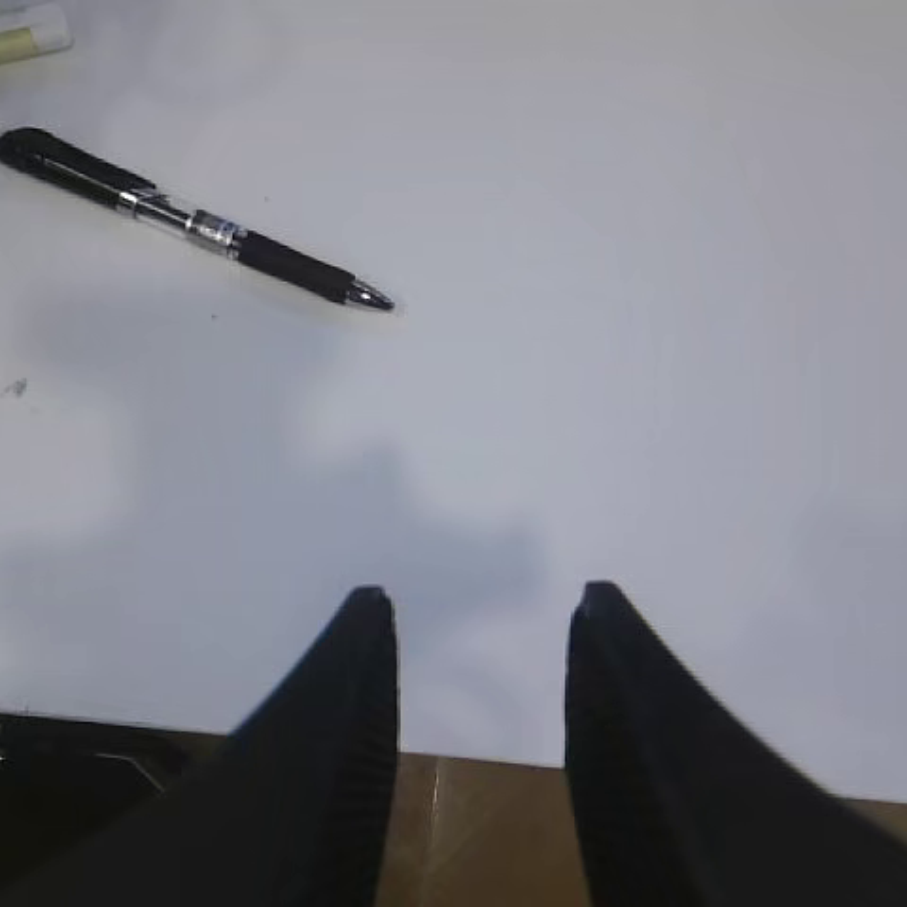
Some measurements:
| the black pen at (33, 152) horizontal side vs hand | left |
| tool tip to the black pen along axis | 219 millimetres |
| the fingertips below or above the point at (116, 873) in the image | above |
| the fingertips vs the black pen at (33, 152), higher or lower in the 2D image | lower |
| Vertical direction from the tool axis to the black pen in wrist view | up |
